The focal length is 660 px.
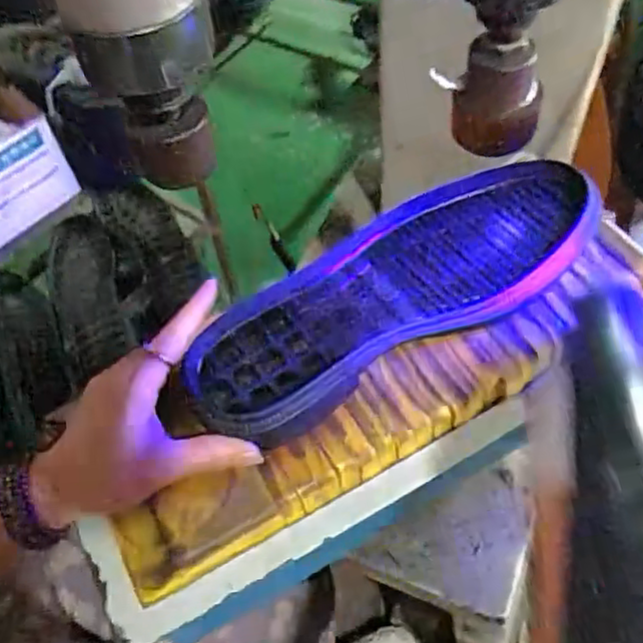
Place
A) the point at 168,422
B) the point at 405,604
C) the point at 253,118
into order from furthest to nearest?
1. the point at 253,118
2. the point at 405,604
3. the point at 168,422

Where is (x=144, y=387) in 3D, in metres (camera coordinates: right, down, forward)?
(-0.105, 0.039, 0.393)

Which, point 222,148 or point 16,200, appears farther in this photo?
point 222,148

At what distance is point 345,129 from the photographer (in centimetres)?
179.3

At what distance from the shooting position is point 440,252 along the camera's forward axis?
0.467 meters

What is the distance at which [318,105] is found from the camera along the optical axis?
70.04 inches

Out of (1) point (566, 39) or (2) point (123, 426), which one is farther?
(1) point (566, 39)

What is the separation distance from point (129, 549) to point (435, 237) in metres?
0.287

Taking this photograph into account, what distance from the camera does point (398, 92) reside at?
680 millimetres

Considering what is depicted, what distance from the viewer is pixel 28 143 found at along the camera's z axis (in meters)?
0.664

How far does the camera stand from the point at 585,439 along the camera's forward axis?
0.952 feet

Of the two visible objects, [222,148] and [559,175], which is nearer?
[559,175]

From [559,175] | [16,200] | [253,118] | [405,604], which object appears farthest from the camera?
[253,118]

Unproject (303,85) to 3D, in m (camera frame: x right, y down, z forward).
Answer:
(-0.047, -0.636, 1.779)

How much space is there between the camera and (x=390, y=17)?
581mm

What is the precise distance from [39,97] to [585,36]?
0.595 metres

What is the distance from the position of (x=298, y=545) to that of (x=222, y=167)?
1.557 meters

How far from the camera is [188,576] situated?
390 millimetres

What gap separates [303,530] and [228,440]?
74 millimetres

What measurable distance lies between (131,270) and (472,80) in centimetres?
77.7

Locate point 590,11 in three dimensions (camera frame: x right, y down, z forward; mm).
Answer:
(189, -218, 463)

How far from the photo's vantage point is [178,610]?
38.7cm

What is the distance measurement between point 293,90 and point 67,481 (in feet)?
5.160
